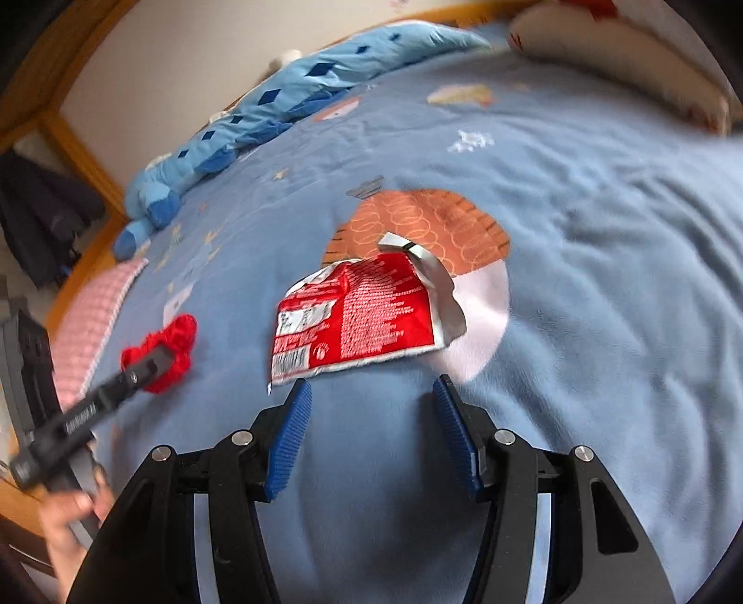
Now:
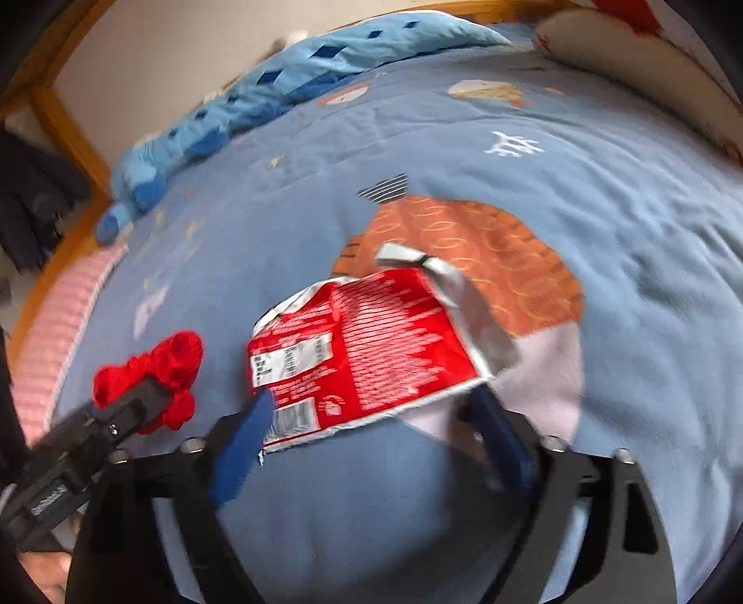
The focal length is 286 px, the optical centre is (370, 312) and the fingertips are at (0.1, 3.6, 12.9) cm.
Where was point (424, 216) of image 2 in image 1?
[393, 204]
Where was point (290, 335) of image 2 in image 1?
[309, 299]
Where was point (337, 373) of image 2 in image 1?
[330, 328]
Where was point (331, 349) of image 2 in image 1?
[332, 310]
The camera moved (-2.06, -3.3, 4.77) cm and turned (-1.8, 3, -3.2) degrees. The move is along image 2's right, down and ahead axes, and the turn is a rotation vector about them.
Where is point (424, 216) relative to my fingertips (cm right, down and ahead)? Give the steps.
Same point in image 1: (393, 204)
Lens distortion: small
Corrected for the turn = (393, 204) rotated by (1.8, -3, 3.2) degrees = (384, 195)
Parallax in x = 384 - 424 = -40 px
Pixels from centre = 384 - 370 = 14 px
Depth = (focal length * move right - pixels from centre * move ahead) / parallax = (286 * (-2.06) - 14 * 4.77) / (-40) = (-589.16 - 66.78) / (-40) = -655.94 / (-40) = 16.4 cm
Right of the camera: about 3.3 cm
Down from the camera: about -5.8 cm
Offset = (right, down, depth) - fingertips = (3.3, -5.8, 16.4) - (0.1, 3.6, 12.9) = (3.2, -9.4, 3.5) cm
Would closing now pinch that exact spot? no
